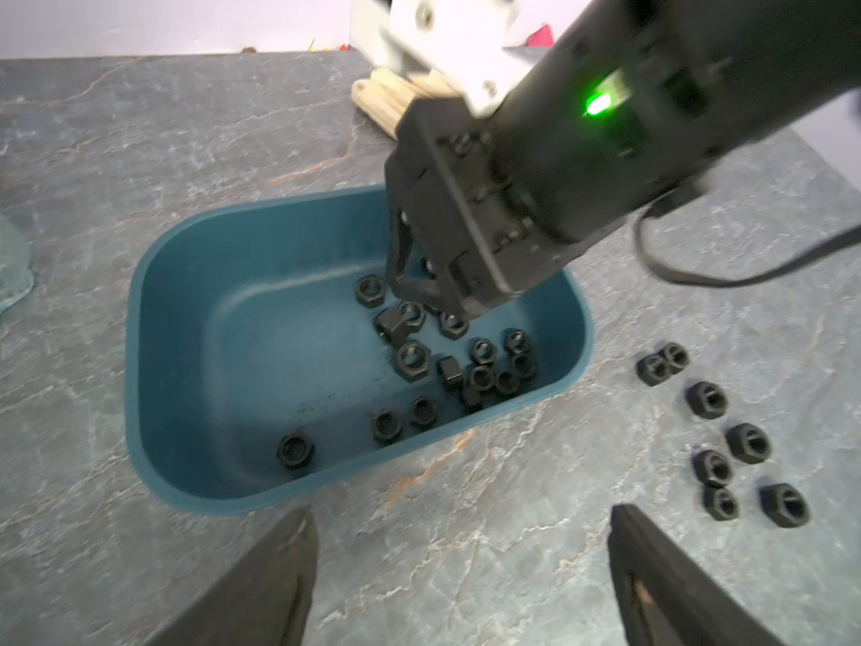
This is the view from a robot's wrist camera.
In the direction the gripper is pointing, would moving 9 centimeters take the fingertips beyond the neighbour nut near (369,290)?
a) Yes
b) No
b
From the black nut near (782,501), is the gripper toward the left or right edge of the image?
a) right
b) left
b
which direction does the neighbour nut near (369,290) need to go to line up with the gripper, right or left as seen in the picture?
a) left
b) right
b
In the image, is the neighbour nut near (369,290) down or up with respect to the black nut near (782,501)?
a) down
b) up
b
